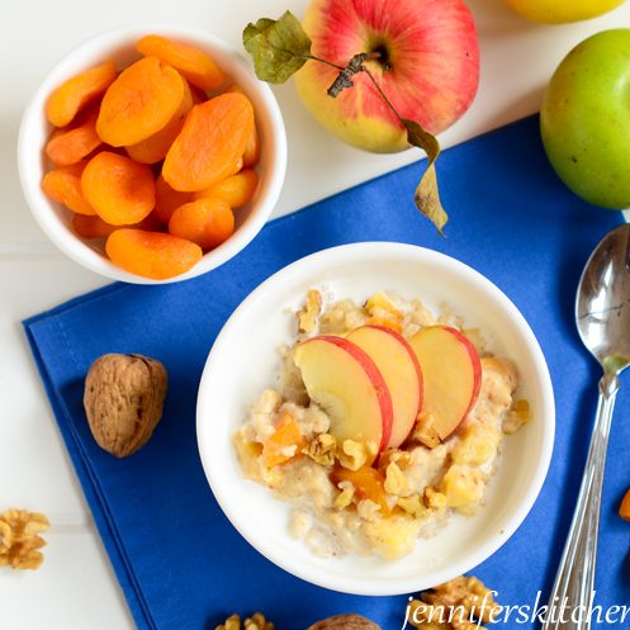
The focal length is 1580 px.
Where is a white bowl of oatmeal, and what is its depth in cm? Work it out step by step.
Pixel: (316, 474)
Endpoints: (199, 393), (549, 459)
Span in pixels = sqrt((549 - 199)**2 + (459 - 393)**2) = 356 px
Actual span ~ 14.1 cm
Distance = focal length * actual span / span in pixels = 1580 * 14.1 / 356 = 62.6 cm
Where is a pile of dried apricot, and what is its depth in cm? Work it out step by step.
Pixel: (154, 157)
Endpoints: (148, 36), (156, 276)
Span in pixels = sqrt((156 - 148)**2 + (276 - 36)**2) = 240 px
Actual span ~ 9.3 cm
Distance = focal length * actual span / span in pixels = 1580 * 9.3 / 240 = 61.2 cm
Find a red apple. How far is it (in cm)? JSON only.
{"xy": [402, 47], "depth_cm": 62.3}
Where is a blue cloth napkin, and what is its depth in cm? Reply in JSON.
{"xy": [487, 238], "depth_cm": 67.8}
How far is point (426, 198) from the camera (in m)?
0.613
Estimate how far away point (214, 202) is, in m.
0.614
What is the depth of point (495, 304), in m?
0.629
